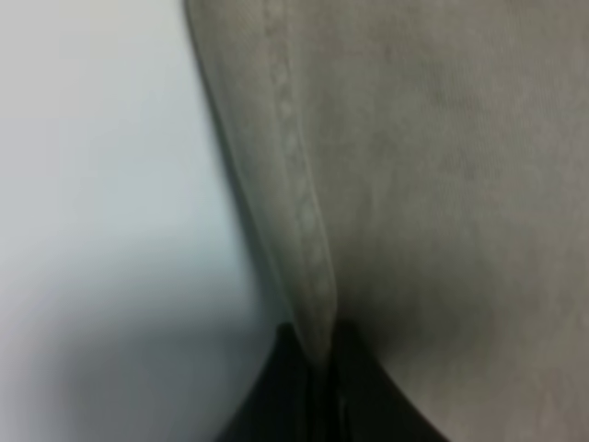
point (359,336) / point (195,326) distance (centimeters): 4
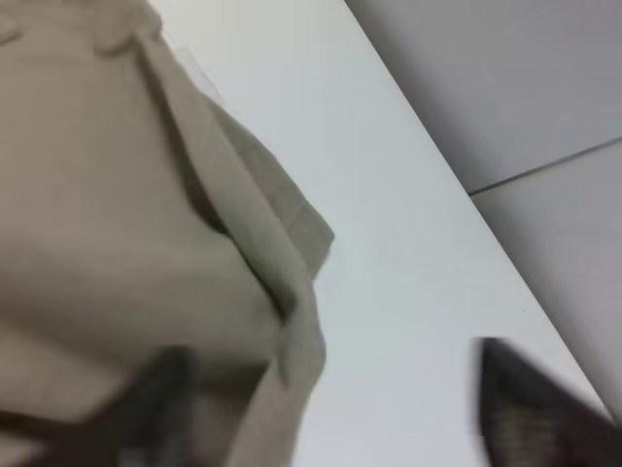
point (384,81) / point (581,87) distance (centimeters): 10
